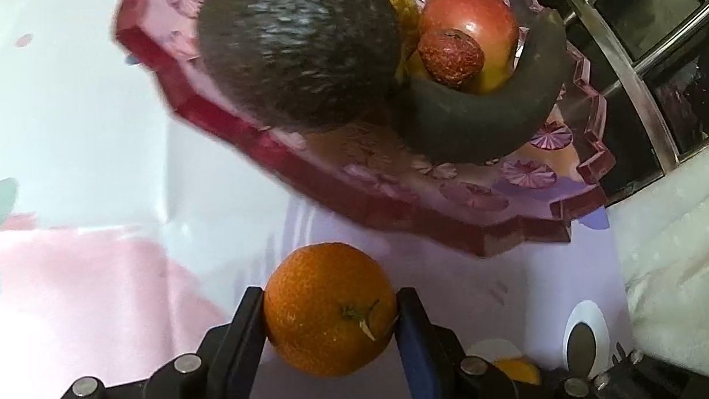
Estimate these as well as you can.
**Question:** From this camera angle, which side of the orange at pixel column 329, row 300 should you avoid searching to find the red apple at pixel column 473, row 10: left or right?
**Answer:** Left.

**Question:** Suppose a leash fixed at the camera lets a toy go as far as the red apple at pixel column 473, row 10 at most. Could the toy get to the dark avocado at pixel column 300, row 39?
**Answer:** Yes.

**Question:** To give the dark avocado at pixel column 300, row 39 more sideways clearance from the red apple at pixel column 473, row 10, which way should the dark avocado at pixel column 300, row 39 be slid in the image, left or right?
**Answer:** Left.

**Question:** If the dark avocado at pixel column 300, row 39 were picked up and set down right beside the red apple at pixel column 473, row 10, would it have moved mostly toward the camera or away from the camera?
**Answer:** Away from the camera.

